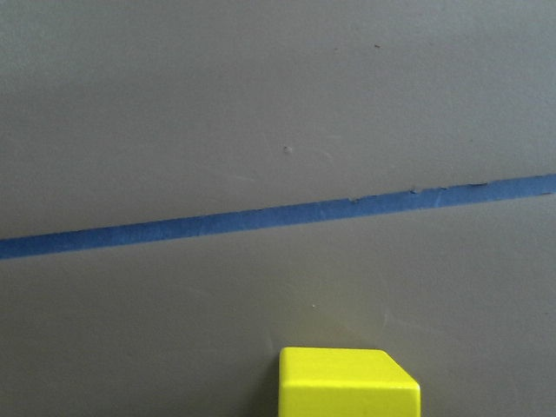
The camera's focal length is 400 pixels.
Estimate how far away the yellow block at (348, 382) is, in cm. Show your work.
Physical span ≈ 5.0 cm
Edge pixels: (280, 382), (416, 382)
Span in the image = 416 - 280 = 136 px
Depth = focal length · physical span / span in the image = 400 · 5.0 / 136 = 14.7 cm
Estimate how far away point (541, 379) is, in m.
0.191
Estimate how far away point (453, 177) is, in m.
0.201
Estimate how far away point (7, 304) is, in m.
0.195
